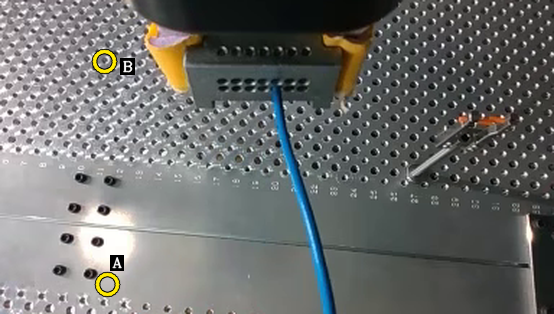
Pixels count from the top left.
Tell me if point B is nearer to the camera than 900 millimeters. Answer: yes
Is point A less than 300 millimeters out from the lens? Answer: no
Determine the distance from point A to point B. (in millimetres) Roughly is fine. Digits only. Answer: 240
